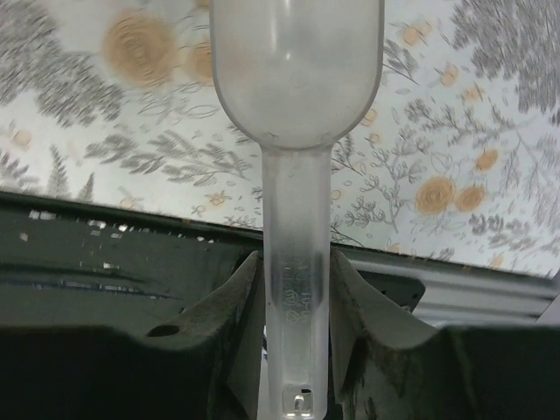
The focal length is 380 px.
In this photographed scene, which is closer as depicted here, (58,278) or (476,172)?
(58,278)

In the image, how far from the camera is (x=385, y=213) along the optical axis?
0.33 m

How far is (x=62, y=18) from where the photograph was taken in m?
0.22

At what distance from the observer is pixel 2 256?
276 mm

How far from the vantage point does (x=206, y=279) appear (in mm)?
325

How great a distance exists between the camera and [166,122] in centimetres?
25.6

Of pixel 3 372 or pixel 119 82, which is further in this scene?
pixel 119 82

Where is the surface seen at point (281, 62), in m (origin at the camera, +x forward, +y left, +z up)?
(0.103, 0.000, 0.040)

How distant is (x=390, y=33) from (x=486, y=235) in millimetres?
233

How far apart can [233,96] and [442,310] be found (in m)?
0.40

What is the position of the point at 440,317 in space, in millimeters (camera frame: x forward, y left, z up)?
(425, -186, -124)

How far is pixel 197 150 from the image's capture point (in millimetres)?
270

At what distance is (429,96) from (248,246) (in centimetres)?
18.6

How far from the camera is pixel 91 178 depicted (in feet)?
0.86

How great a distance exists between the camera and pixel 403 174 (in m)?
0.32

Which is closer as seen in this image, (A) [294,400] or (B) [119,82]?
(A) [294,400]

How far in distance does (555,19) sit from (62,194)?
38.4 cm
